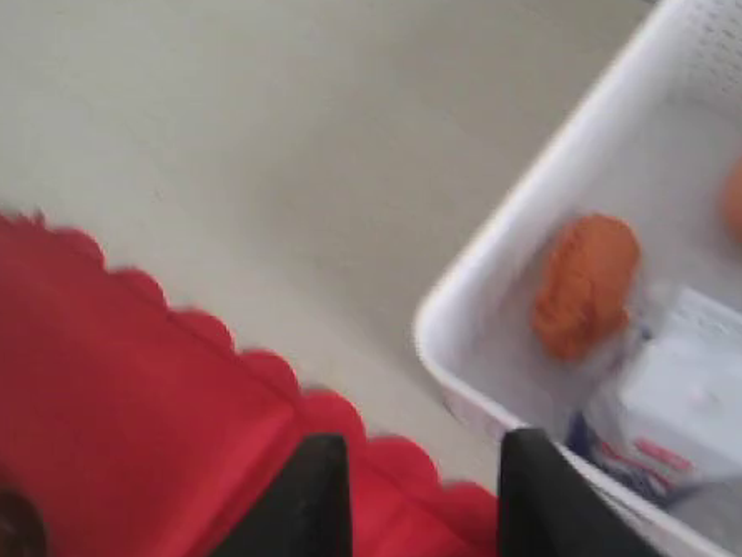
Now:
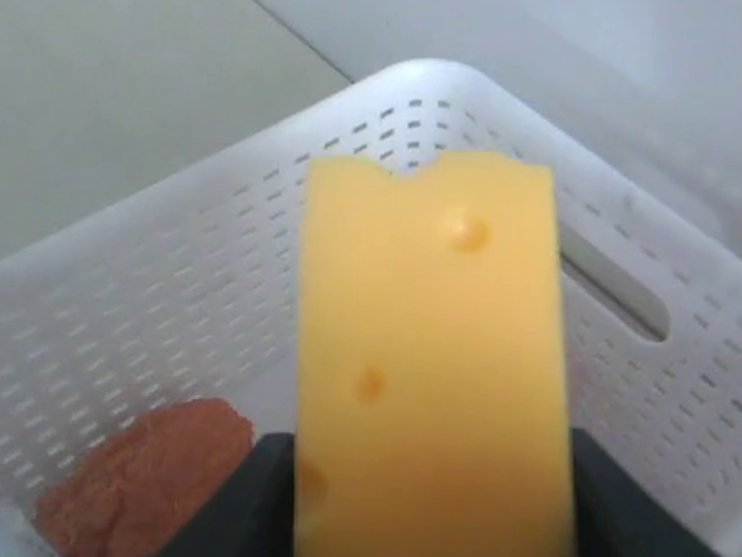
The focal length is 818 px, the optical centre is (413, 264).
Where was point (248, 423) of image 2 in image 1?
[627, 220]
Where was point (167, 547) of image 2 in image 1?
on the gripper
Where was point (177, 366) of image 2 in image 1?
[569, 195]
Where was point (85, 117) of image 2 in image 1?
[352, 23]
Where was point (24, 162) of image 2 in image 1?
[329, 72]
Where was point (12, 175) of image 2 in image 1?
[327, 85]
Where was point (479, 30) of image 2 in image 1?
out of view
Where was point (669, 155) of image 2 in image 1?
out of view
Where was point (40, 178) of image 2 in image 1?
[351, 82]
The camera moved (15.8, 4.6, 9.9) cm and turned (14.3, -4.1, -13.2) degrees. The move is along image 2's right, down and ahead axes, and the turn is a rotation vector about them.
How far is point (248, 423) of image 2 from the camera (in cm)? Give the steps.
Match in image 1: (627, 220)
Lens distortion: small
Without the rotation = (627, 220) rotated by (-14.3, 4.1, 13.2) degrees = (678, 486)
Disparity in x = 678 - 248 = 430 px
Pixels from centre = 678 - 413 = 265 px
Depth = (focal length * move right - pixels from centre * move ahead) / disparity = (818 * 15.8 - 265 * 9.9) / 430 = (12924.4 - 2623.5) / 430 = 10300.9 / 430 = 24.0 cm
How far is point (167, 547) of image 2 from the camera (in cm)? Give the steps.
Match in image 1: it moves with the camera, so can't triangulate
Estimated depth ~ 8.6 cm
